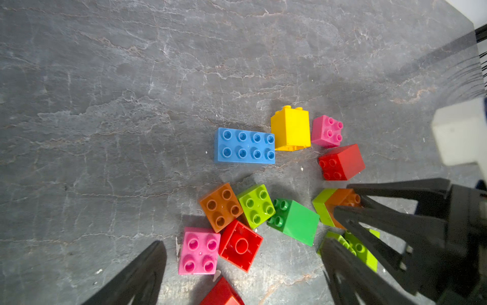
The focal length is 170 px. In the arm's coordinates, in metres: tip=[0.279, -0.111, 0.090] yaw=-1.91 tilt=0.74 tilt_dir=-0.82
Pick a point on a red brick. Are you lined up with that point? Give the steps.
Red brick: at (241, 245)
Going straight down, the gripper lands at: (214, 225)
Gap right in the image ≈ 0.026 m
Gap up in the image ≈ -0.019 m
Image right, in the arm's axes = (cos(yaw), sin(yaw)) = (cos(-1.91), sin(-1.91)) = (-0.333, -0.943)
Image up, in the arm's axes = (-sin(yaw), cos(yaw)) = (0.943, -0.333)
Move = gap right × image right + gap up × image up = 0.026 × (-0.333, -0.943) + (-0.019) × (0.943, -0.333) = (-0.027, -0.018) m
Target = tip + move = (0.279, -0.111) + (-0.027, -0.018) = (0.252, -0.129) m
Length of the move = √((-0.027)² + (-0.018)²) = 0.032 m
Lined up (within 0.02 m)? 0.032 ≥ 0.02, so no
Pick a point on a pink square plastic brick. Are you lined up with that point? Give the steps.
Pink square plastic brick: at (199, 250)
Going straight down, the gripper lands at: (214, 225)
Gap right in the image ≈ -0.012 m
Gap up in the image ≈ -0.019 m
Image right, in the arm's axes = (cos(yaw), sin(yaw)) = (cos(-1.91), sin(-1.91)) = (-0.333, -0.943)
Image up, in the arm's axes = (-sin(yaw), cos(yaw)) = (0.943, -0.333)
Move = gap right × image right + gap up × image up = -0.012 × (-0.333, -0.943) + (-0.019) × (0.943, -0.333) = (-0.014, 0.018) m
Target = tip + move = (0.279, -0.111) + (-0.014, 0.018) = (0.265, -0.093) m
Length of the move = √((-0.014)² + 0.018²) = 0.023 m
Lined up (within 0.02 m)? 0.023 ≥ 0.02, so no
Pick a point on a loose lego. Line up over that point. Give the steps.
Loose lego: at (257, 205)
Going straight down, the gripper lands at: (214, 225)
Gap right in the image ≈ 0.043 m
Gap up in the image ≈ 0.014 m
Image right, in the arm's axes = (cos(yaw), sin(yaw)) = (cos(-1.91), sin(-1.91)) = (-0.333, -0.943)
Image up, in the arm's axes = (-sin(yaw), cos(yaw)) = (0.943, -0.333)
Move = gap right × image right + gap up × image up = 0.043 × (-0.333, -0.943) + 0.014 × (0.943, -0.333) = (-0.001, -0.045) m
Target = tip + move = (0.279, -0.111) + (-0.001, -0.045) = (0.278, -0.156) m
Length of the move = √((-0.001)² + (-0.045)²) = 0.045 m
Lined up already (within 0.02 m)? 0.045 ≥ 0.02, so no
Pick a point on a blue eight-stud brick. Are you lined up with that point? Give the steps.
Blue eight-stud brick: at (244, 146)
Going straight down, the gripper lands at: (214, 225)
Gap right in the image ≈ 0.029 m
Gap up in the image ≈ 0.069 m
Image right, in the arm's axes = (cos(yaw), sin(yaw)) = (cos(-1.91), sin(-1.91)) = (-0.333, -0.943)
Image up, in the arm's axes = (-sin(yaw), cos(yaw)) = (0.943, -0.333)
Move = gap right × image right + gap up × image up = 0.029 × (-0.333, -0.943) + 0.069 × (0.943, -0.333) = (0.055, -0.050) m
Target = tip + move = (0.279, -0.111) + (0.055, -0.050) = (0.334, -0.161) m
Length of the move = √(0.055² + (-0.050)²) = 0.074 m
Lined up (within 0.02 m)? 0.074 ≥ 0.02, so no
